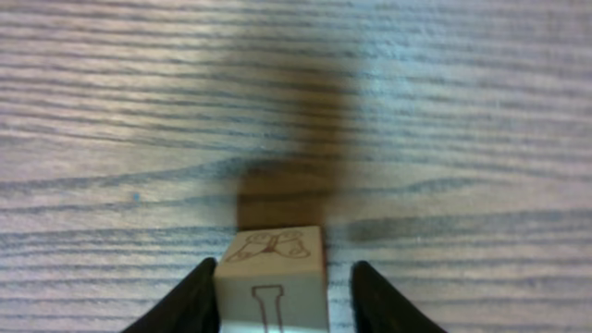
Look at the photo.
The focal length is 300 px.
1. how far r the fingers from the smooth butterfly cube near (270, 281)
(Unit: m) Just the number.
0.017
